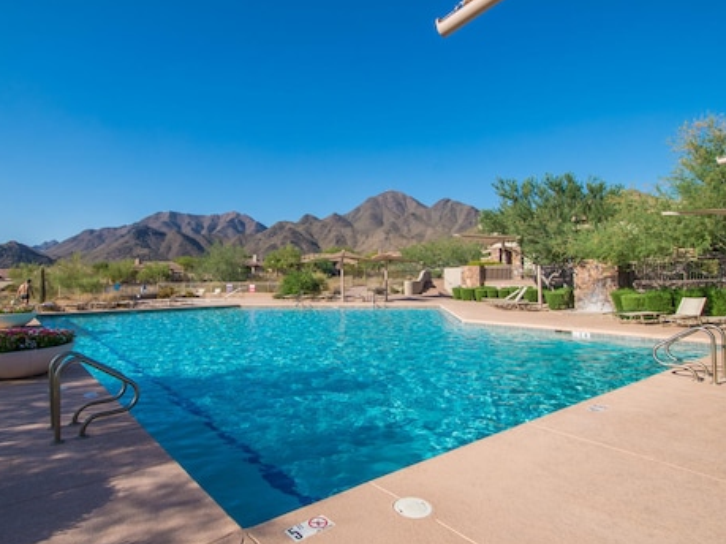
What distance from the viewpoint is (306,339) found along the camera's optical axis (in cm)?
1218

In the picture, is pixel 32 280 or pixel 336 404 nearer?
pixel 336 404

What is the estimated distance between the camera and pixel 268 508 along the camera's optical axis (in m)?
3.74

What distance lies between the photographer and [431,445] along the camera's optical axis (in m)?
5.08

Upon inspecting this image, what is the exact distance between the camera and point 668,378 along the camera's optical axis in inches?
234

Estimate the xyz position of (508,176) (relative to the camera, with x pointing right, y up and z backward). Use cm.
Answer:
(680, 453, -2114)

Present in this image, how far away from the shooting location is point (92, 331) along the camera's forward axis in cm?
1392

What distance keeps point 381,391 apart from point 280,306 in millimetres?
14238

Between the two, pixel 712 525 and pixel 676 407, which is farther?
pixel 676 407

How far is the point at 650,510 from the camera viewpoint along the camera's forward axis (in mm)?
2666

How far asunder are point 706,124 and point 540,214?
22.2 feet

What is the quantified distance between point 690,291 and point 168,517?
1381 cm

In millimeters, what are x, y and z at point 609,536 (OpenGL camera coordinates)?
(1242, -1343, -2373)

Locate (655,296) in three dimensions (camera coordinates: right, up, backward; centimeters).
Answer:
(787, -65, -1248)

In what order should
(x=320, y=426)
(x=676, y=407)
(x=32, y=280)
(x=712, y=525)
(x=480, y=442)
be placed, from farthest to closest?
(x=32, y=280)
(x=320, y=426)
(x=676, y=407)
(x=480, y=442)
(x=712, y=525)

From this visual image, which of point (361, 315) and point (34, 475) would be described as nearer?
point (34, 475)

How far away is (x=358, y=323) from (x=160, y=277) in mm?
34806

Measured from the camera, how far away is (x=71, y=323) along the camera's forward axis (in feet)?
51.3

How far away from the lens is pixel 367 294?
76.1 feet

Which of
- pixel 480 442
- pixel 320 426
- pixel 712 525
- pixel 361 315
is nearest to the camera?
pixel 712 525

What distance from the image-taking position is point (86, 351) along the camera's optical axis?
10.6 metres

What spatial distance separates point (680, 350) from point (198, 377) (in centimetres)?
945

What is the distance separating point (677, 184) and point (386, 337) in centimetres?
899
